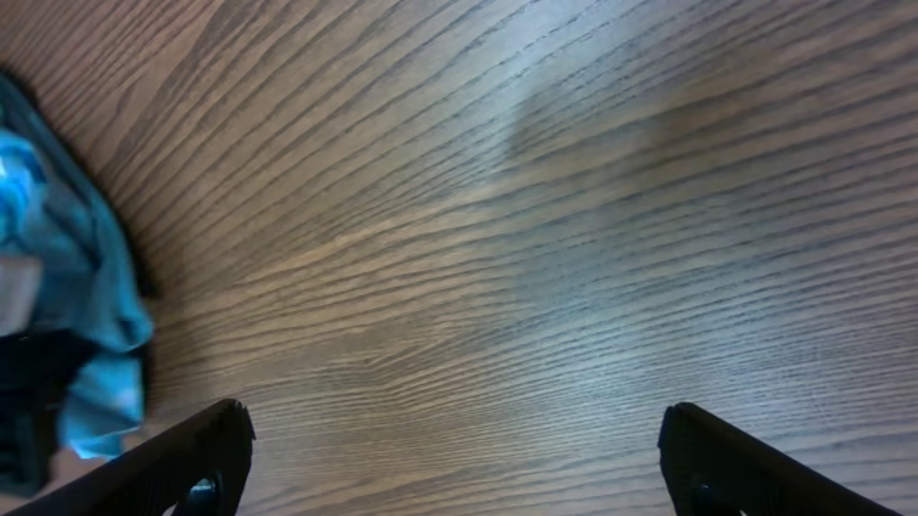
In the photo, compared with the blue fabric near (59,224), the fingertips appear lower.
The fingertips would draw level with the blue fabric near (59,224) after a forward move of 18.1 centimetres.
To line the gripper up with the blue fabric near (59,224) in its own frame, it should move 23.4 centimetres to the left and 2.4 centimetres down.
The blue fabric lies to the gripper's left.
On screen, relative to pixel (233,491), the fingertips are higher.
